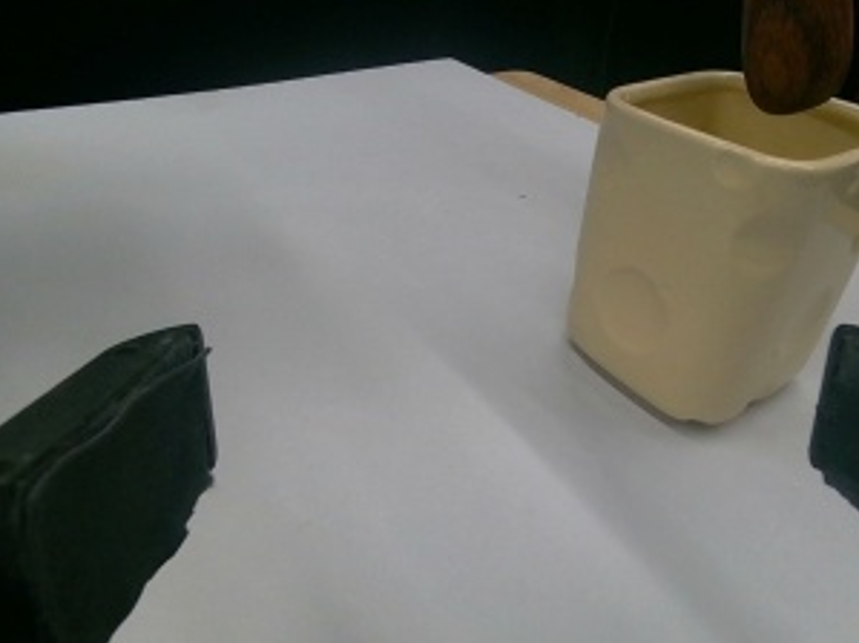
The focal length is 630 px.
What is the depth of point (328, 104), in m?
0.52
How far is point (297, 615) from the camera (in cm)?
17.3
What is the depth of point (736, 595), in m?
0.18
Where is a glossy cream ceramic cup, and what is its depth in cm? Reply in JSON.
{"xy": [725, 248], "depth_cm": 19.0}
